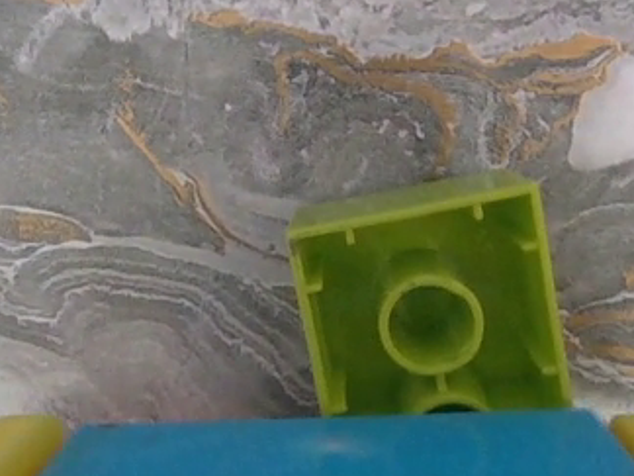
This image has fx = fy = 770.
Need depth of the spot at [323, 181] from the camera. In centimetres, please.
11.7 centimetres
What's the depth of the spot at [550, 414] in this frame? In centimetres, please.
9.0 centimetres
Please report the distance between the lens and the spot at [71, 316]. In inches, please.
4.9 inches
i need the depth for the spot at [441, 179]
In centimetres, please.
11.6 centimetres
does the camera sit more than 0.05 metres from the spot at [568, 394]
yes
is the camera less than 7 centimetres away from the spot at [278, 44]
no
